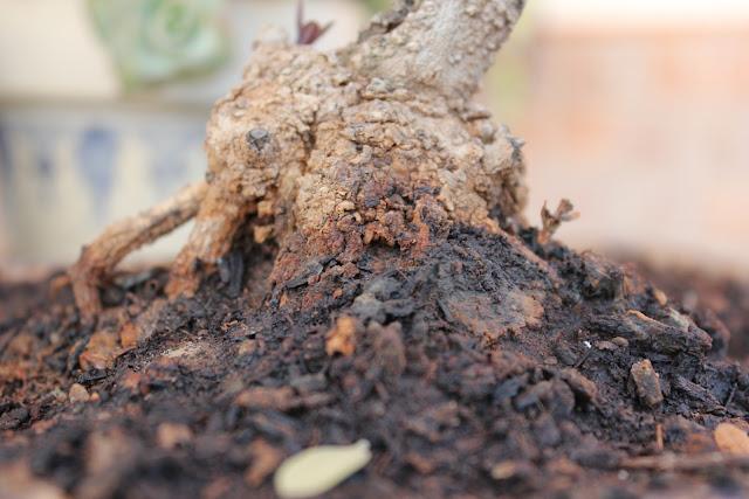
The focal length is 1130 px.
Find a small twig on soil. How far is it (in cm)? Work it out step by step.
Location: (556, 219)
Opposite edges: (538, 241), (571, 203)
Span in the image = √((571 − 538)² + (241 − 203)²) = 50 px
Physical span ≈ 1.3 cm
Depth = focal length × physical span / span in the image = 1130 × 1.3 / 50 = 29.4 cm
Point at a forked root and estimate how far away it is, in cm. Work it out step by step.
Location: (128, 243)
Opposite edges: (73, 291), (205, 182)
Span in the image = √((205 − 73)² + (291 − 182)²) = 171 px
Physical span ≈ 4.7 cm
Depth = focal length × physical span / span in the image = 1130 × 4.7 / 171 = 31.1 cm
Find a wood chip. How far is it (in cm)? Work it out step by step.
Location: (646, 382)
Opposite edges: (639, 362), (655, 406)
Span in the image = √((655 − 639)² + (406 − 362)²) = 47 px
Physical span ≈ 1.0 cm
Depth = focal length × physical span / span in the image = 1130 × 1.0 / 47 = 24.0 cm
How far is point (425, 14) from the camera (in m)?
0.283
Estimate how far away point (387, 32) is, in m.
0.289
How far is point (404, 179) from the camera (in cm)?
27.0
